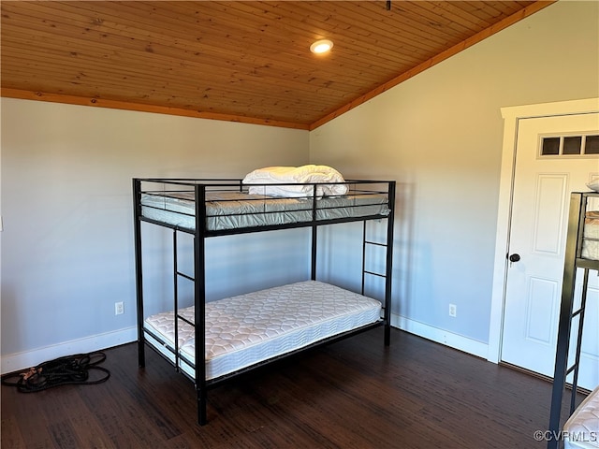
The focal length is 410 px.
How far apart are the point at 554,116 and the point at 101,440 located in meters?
3.67

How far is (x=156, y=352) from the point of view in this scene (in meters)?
2.93

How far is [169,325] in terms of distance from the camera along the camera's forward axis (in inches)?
113

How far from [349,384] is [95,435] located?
1.70 metres

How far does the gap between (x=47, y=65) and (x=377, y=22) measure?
2.26 metres

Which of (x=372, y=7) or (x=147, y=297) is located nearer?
(x=372, y=7)

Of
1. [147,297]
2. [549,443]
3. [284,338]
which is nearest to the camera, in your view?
[549,443]

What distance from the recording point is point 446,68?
3.50 meters

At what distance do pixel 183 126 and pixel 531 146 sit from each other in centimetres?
291

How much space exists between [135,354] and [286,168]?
201 centimetres

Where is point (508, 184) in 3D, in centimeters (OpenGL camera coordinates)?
(165, 31, -321)

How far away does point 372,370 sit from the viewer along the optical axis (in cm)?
326

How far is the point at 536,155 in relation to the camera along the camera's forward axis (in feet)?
10.0

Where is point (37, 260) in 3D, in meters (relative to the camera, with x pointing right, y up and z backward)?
(-2.00, -0.28, -3.10)

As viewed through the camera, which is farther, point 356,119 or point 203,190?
point 356,119

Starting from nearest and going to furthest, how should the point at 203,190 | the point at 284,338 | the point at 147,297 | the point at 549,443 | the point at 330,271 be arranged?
the point at 549,443 < the point at 203,190 < the point at 284,338 < the point at 147,297 < the point at 330,271

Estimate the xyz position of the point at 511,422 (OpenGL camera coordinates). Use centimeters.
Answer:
(135, -126, -259)

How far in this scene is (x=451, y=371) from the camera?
3.24 meters

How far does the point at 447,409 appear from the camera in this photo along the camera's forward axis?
108 inches

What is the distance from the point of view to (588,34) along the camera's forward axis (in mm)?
2736

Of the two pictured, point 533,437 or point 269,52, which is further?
point 269,52

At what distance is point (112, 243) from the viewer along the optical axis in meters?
3.44

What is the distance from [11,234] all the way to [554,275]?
4.04 m
